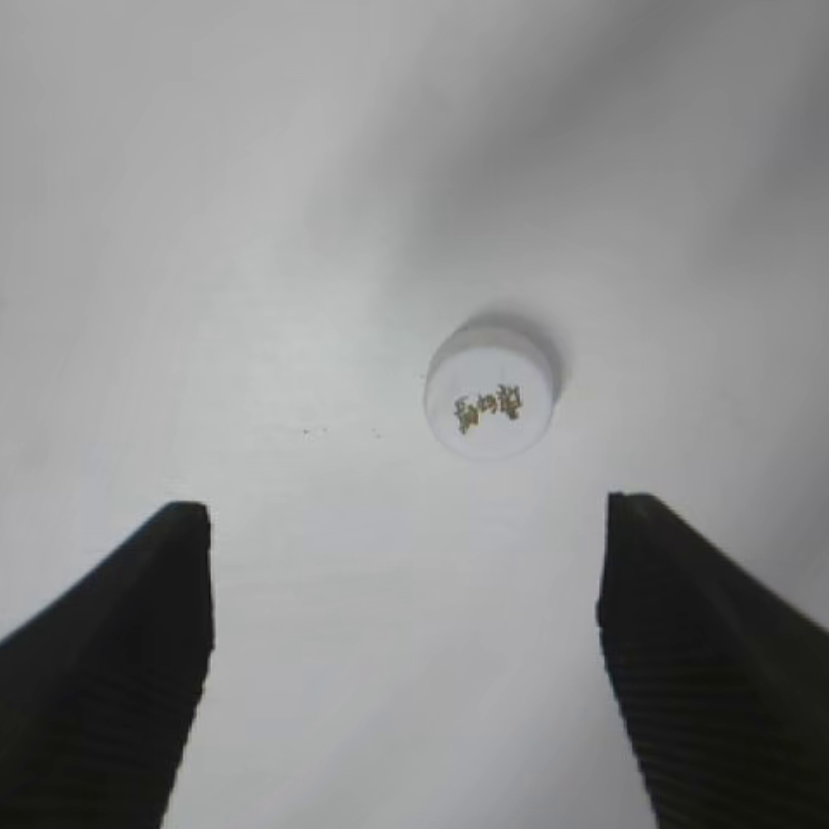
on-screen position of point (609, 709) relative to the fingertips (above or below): below
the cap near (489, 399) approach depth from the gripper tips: 0.050 meters
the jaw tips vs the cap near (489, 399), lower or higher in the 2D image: lower
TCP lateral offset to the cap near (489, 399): 0.017 meters to the right
